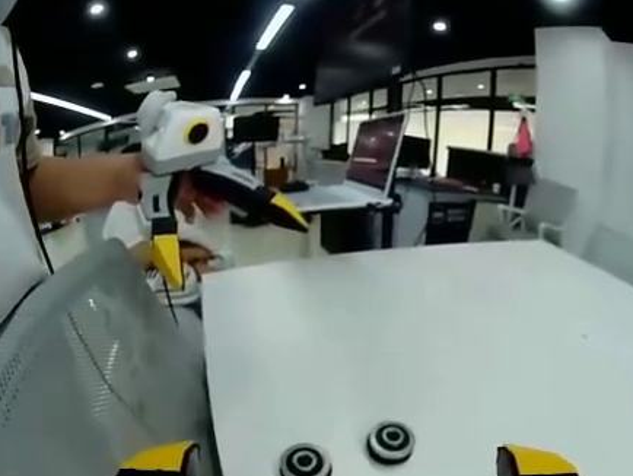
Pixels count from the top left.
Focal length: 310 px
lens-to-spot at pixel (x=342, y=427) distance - 255 mm
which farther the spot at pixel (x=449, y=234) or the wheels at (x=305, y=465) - the spot at pixel (x=449, y=234)
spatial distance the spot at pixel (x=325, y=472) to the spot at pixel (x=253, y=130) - 3382 mm
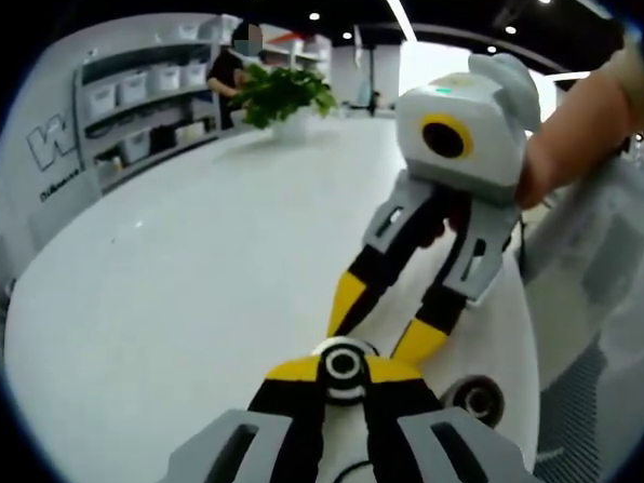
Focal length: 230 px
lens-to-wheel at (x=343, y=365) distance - 119 mm
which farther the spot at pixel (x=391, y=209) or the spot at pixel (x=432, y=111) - the spot at pixel (x=391, y=209)
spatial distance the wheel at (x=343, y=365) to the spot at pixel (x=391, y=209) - 106 mm
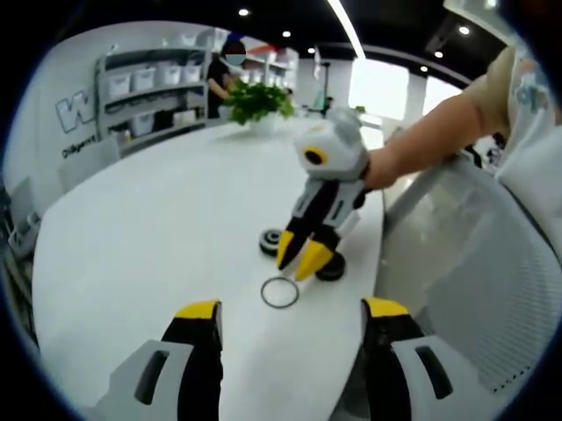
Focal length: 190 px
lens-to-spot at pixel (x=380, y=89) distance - 3552 mm
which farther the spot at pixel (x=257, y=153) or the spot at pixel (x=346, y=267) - the spot at pixel (x=257, y=153)
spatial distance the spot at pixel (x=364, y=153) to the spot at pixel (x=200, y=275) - 260 mm
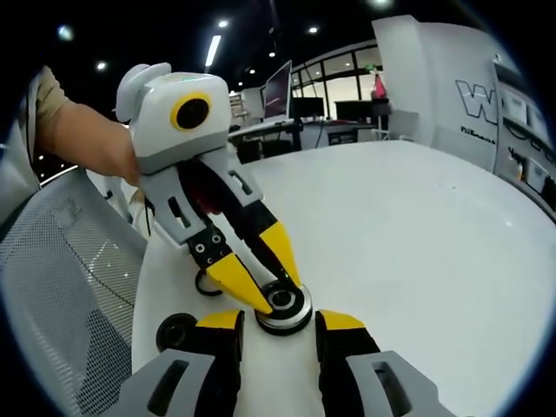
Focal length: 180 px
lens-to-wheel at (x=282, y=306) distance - 116 mm
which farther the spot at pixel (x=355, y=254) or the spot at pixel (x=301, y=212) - the spot at pixel (x=301, y=212)
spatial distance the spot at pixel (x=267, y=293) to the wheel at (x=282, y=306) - 16 mm
